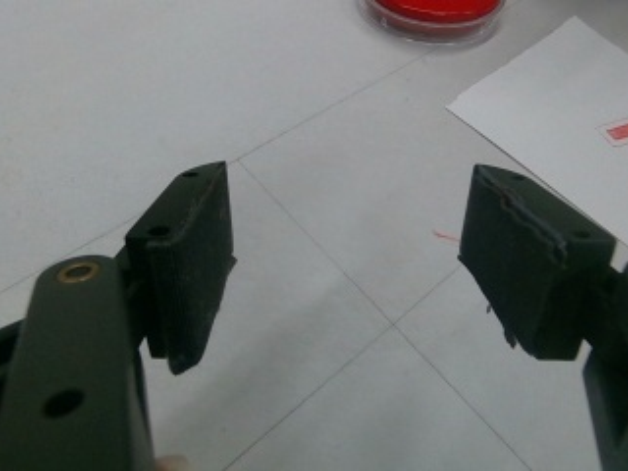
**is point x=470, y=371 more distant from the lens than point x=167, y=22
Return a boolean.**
False

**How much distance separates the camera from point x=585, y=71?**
The z-distance from the camera to point x=585, y=71 is 21.2 cm.

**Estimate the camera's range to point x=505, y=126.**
The range from the camera to point x=505, y=126 is 19.1 cm.

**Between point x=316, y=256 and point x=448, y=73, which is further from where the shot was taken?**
Of point x=448, y=73 and point x=316, y=256, the one farther from the camera is point x=448, y=73.

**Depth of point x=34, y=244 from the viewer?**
Along the camera's viewing axis, point x=34, y=244 is 15.6 cm out.

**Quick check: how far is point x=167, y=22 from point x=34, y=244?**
A string stretched from point x=167, y=22 to point x=34, y=244 would measure 14.0 cm.

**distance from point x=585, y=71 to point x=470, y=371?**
Measured in 3D, the distance from point x=585, y=71 to point x=470, y=371 is 17.3 cm.

